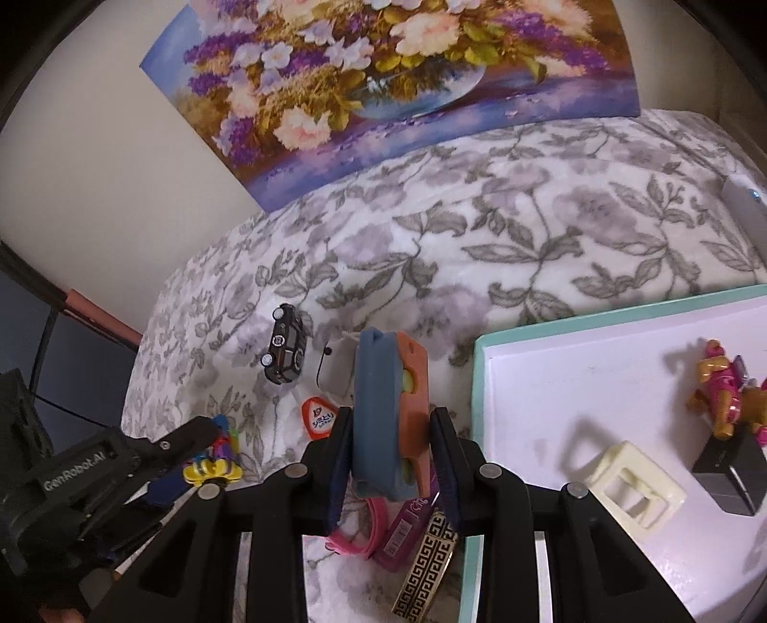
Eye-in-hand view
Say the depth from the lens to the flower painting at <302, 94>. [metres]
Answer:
The camera is 0.26 metres from the flower painting at <302, 94>.
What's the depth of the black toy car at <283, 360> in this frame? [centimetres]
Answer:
24 centimetres from the camera.
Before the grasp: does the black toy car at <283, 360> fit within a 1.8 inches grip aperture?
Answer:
Yes
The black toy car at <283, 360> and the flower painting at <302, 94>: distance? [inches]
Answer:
Around 13 inches, point to point.
